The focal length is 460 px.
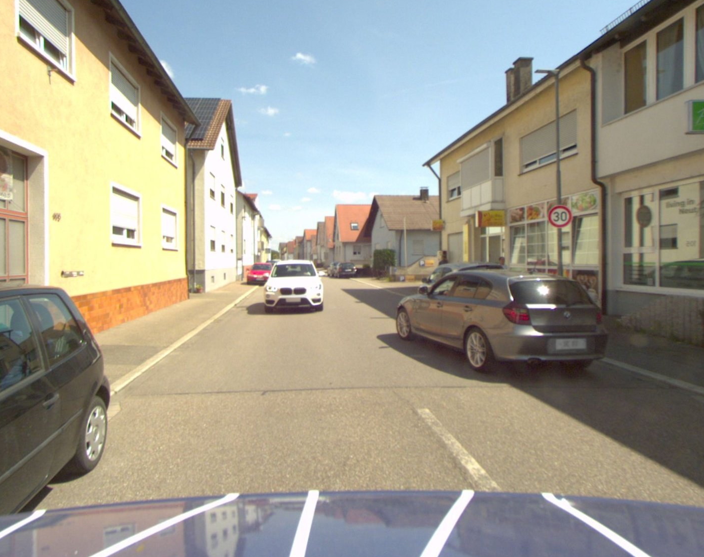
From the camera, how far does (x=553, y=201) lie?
14.3m

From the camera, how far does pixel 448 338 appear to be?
23.7 ft

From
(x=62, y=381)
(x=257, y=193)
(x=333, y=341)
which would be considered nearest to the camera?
(x=62, y=381)

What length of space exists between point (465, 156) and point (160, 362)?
1730 cm

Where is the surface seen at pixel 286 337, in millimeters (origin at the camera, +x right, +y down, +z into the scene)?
(-1492, 1304, 10063)

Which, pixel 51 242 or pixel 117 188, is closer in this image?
pixel 51 242

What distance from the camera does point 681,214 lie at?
25.5m

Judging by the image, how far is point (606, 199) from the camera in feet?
38.4

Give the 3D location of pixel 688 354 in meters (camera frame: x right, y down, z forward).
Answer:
(5.72, 1.29, 8.43)

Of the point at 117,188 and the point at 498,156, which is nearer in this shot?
the point at 117,188

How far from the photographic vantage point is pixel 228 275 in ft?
93.6

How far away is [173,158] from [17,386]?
14370 mm

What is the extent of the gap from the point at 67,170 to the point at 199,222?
13271 mm

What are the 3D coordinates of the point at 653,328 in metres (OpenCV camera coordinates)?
(5.63, 0.94, 9.20)

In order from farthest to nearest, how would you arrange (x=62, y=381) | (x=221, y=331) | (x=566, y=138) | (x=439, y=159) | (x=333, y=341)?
(x=439, y=159) > (x=566, y=138) > (x=221, y=331) > (x=333, y=341) > (x=62, y=381)

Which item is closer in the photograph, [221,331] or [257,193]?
[221,331]

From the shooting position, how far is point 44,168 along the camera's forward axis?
23.7 ft

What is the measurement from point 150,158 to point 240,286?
15.1 metres

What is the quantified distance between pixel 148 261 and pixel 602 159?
12.2m

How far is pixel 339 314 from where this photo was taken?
14.4m

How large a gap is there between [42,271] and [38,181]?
155 centimetres

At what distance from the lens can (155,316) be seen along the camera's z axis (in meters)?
12.7

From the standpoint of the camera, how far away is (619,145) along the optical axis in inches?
431
